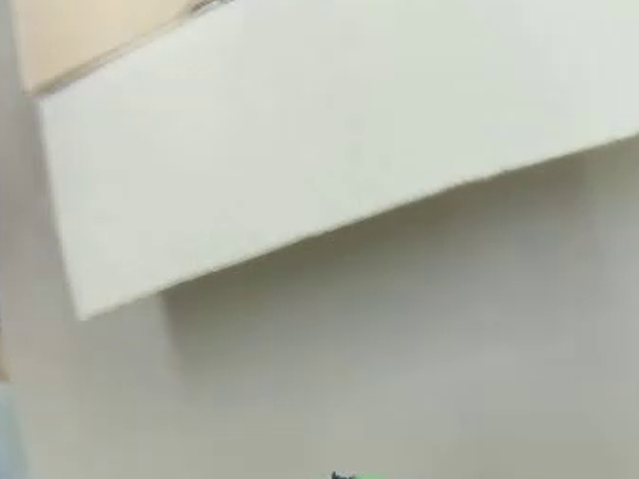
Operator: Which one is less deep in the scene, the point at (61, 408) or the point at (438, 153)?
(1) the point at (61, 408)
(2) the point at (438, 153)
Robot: (2) the point at (438, 153)
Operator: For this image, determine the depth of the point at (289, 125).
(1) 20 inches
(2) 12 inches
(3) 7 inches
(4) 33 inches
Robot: (2) 12 inches
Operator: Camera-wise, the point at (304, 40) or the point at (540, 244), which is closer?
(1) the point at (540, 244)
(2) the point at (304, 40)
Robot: (2) the point at (304, 40)
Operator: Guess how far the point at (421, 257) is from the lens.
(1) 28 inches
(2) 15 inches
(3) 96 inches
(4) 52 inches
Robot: (2) 15 inches
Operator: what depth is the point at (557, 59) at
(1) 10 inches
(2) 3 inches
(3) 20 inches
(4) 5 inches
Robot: (1) 10 inches
